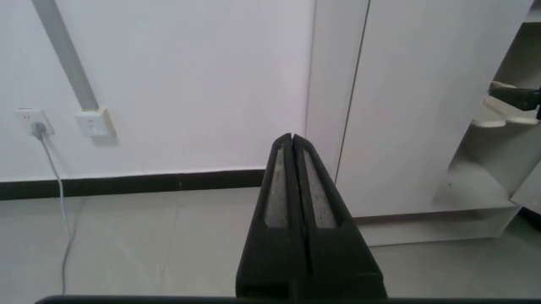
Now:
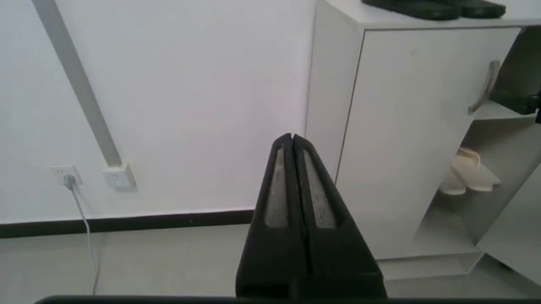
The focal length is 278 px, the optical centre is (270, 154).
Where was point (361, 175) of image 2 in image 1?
[382, 83]
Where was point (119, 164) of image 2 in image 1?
[95, 108]
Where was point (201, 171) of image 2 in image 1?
[190, 119]
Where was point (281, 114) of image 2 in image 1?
[281, 44]
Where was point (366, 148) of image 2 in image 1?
[390, 39]
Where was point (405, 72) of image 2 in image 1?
out of view
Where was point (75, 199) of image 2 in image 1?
[46, 154]
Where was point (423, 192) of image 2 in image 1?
[456, 114]
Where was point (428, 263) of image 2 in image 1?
[452, 226]
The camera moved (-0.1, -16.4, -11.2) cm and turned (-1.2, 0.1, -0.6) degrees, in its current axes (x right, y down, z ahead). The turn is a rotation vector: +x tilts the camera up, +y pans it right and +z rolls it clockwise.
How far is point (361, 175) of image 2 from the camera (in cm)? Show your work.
Match in image 1: (382, 83)
Lens distortion: small
Corrected for the turn = (382, 83) rotated by (1.2, -0.1, 0.6) degrees = (383, 78)
Disparity in y = 78 - 175 = -97 px
Pixels from centre = 78 - 154 = -76 px
Depth = (focal length * move down - pixels from centre * move ahead) / disparity = (278 * (-16.4) - (-76) * (-11.2)) / (-97) = (-4559.2 - 851.2) / (-97) = -5410.4 / (-97) = 55.8 cm
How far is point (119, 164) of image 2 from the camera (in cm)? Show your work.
Match in image 1: (95, 108)
Lens distortion: small
Corrected for the turn = (95, 108) rotated by (1.2, -0.1, 0.6) degrees = (94, 100)
Disparity in y = 100 - 164 = -64 px
Pixels from centre = 100 - 154 = -54 px
Depth = (focal length * move down - pixels from centre * move ahead) / disparity = (278 * (-16.4) - (-54) * (-11.2)) / (-64) = (-4559.2 - 604.8) / (-64) = -5164 / (-64) = 80.7 cm
